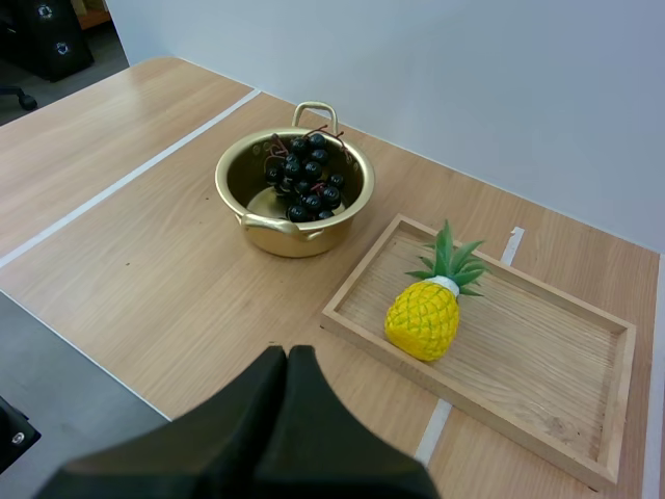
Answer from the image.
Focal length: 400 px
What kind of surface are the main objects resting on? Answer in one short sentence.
They are resting on a light brown wood-grain tabletop.
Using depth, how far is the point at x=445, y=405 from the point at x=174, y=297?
27.5 centimetres.
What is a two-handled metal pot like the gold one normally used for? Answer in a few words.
Cooking food
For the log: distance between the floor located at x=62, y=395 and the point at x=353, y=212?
105.2 centimetres.
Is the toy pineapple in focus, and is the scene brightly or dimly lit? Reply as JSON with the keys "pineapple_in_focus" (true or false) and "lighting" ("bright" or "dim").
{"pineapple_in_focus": true, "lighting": "bright"}
